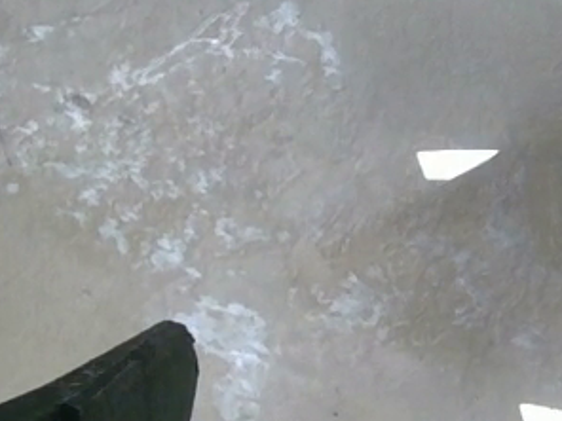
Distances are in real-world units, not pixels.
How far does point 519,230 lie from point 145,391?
9.3 cm

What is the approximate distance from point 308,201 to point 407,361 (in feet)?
0.152

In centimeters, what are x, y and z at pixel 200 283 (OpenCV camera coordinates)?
(-1.9, 1.8, 21.3)

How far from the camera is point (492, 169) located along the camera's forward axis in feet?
0.590

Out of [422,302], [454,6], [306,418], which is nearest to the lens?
[454,6]

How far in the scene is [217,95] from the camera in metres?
0.196

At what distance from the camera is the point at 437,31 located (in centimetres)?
17.5

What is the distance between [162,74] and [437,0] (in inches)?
2.59

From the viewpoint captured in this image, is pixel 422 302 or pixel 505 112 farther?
pixel 422 302

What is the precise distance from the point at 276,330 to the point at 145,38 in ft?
0.249

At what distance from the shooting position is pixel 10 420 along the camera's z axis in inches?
4.11

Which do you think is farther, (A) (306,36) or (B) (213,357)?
(B) (213,357)

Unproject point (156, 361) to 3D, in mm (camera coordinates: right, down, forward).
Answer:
(-19, 24, 134)

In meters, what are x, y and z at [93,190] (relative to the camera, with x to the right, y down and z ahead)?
(-0.044, -0.005, 0.215)

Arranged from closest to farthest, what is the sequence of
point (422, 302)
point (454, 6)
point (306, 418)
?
point (454, 6) → point (422, 302) → point (306, 418)

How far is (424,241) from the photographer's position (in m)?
0.190

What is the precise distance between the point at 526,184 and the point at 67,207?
4.47 inches

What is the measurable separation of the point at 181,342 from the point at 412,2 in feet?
0.278

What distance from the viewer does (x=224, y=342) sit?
0.216 m

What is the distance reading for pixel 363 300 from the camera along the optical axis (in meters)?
0.200

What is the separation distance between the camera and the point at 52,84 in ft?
0.687

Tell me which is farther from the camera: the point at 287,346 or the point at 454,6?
the point at 287,346

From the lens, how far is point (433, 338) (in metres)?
0.197
